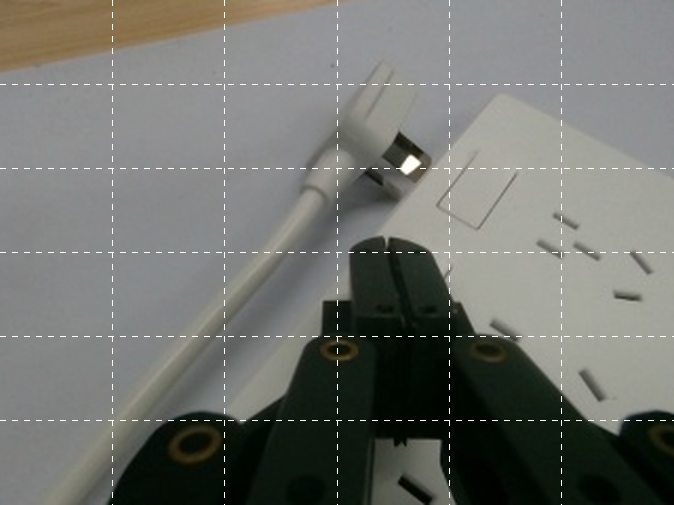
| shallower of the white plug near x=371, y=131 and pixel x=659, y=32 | the white plug near x=371, y=131 |
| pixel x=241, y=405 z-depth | 8.3 cm |
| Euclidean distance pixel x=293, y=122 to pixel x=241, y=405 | 12.7 cm |
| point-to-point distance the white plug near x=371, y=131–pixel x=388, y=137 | 0.6 cm |
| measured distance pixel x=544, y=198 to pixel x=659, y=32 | 18.3 cm |
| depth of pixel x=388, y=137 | 13.9 cm |
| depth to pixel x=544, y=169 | 14.5 cm |
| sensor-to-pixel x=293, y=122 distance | 18.2 cm |
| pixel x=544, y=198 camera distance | 13.8 cm |
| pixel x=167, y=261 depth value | 14.4 cm |
